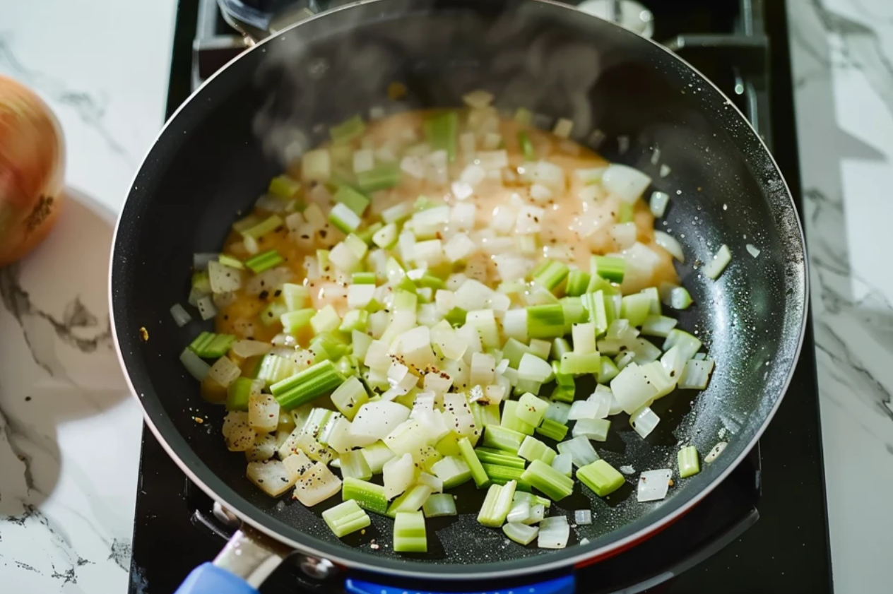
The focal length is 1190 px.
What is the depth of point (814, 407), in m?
0.493
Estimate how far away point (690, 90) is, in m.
0.524
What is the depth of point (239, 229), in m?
0.543
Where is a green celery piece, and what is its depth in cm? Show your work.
Position in the image: (306, 385)
Edges: (276, 398), (338, 371)
Size in pixels = sqrt((338 - 276)^2 + (398 - 371)^2) = 68 px
True size ≈ 2.8 cm
Depth = focal length * true size / size in pixels = 1190 * 2.8 / 68 = 49.0 cm
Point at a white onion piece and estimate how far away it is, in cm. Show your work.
Position in the image: (376, 422)
Edges: (352, 436), (403, 405)
Size in pixels = sqrt((403 - 352)^2 + (436 - 405)^2) = 60 px
True size ≈ 2.4 cm
Depth = focal length * true size / size in pixels = 1190 * 2.4 / 60 = 47.6 cm
